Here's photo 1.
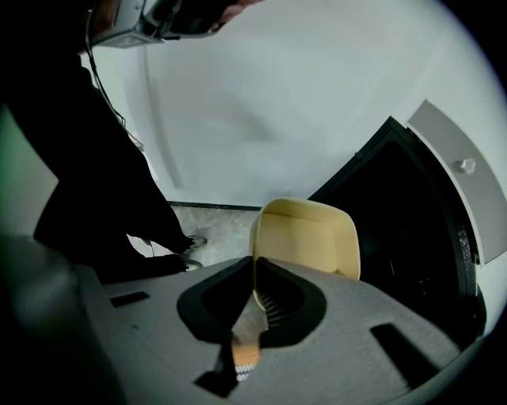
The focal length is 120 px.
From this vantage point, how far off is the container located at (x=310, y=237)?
15.8cm.
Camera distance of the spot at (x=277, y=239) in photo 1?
15.0cm.
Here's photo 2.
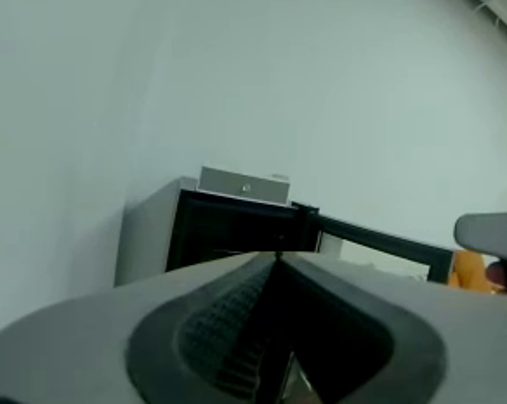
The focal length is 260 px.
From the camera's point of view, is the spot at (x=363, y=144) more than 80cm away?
Yes.
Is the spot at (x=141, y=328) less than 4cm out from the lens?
No.
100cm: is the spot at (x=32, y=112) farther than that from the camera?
No.
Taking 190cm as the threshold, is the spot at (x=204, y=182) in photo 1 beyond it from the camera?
No.
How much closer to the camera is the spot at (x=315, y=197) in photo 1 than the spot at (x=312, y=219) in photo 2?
40.1cm.
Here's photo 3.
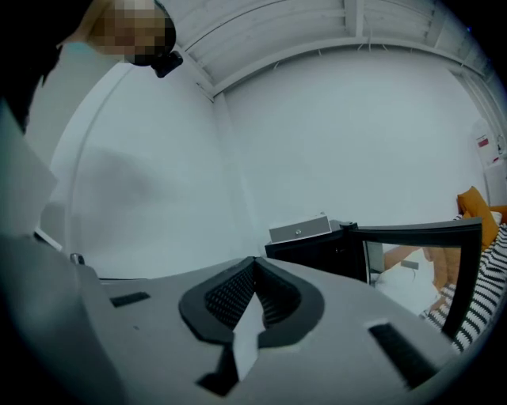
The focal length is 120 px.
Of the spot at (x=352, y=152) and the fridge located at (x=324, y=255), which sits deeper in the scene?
The spot at (x=352, y=152).
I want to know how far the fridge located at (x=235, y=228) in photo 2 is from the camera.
73.3cm.
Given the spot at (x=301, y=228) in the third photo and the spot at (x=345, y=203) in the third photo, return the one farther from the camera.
The spot at (x=345, y=203) in the third photo.
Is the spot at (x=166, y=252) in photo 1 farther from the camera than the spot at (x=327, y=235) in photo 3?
Yes.
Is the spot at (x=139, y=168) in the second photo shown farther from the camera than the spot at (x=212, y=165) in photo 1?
Yes.
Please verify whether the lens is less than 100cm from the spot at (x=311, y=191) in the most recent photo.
Yes.
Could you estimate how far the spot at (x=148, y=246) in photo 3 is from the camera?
37.8cm.
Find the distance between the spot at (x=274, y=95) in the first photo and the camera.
37.0cm.
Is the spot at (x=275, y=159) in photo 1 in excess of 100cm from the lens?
No.
